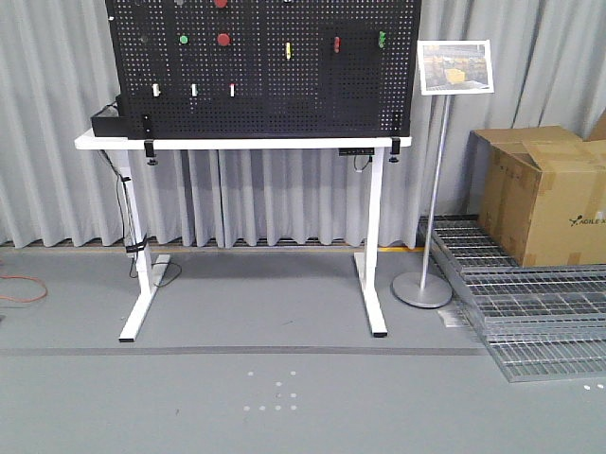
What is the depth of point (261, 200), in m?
2.549
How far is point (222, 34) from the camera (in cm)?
149.3
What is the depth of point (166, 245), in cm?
265.4
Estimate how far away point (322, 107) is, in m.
1.621
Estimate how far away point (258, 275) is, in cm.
233.4
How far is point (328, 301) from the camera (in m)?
2.257
